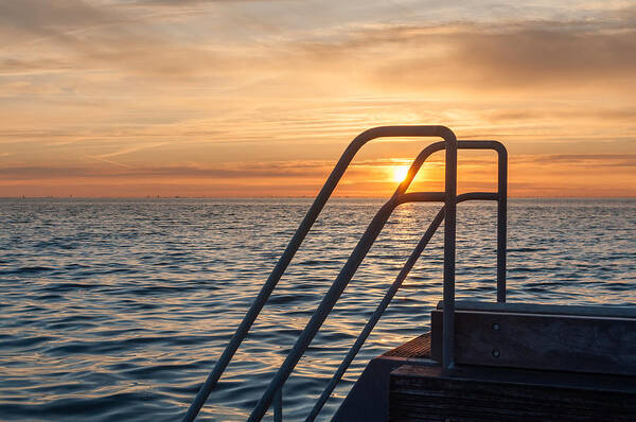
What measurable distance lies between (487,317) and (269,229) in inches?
2234

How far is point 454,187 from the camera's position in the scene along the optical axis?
261 centimetres

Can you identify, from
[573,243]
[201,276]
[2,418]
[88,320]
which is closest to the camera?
[2,418]

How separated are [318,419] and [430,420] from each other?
454 centimetres

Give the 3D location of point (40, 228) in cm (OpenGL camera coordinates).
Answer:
(-2198, -139, -5828)

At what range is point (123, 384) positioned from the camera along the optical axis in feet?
26.9

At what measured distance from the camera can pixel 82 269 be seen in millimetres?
22656

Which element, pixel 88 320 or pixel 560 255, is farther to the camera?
pixel 560 255

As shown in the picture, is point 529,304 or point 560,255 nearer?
point 529,304

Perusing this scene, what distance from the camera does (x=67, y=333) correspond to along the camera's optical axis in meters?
11.2

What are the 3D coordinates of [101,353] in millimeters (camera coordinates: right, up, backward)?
(-2885, -1897, -9781)

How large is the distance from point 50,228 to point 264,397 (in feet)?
195

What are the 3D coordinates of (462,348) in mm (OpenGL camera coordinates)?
(521, -495, -2648)

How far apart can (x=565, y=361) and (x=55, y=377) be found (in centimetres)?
721

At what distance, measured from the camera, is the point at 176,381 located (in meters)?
8.30

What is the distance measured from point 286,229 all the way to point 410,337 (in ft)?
160

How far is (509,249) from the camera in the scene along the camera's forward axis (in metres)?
34.0

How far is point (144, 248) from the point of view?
3412 centimetres

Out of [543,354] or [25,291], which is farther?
[25,291]

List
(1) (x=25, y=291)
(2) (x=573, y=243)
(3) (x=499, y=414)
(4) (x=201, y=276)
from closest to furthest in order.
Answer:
(3) (x=499, y=414) → (1) (x=25, y=291) → (4) (x=201, y=276) → (2) (x=573, y=243)

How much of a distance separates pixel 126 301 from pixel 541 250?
22280 millimetres

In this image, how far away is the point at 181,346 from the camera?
10.2 m

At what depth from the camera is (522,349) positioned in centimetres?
256
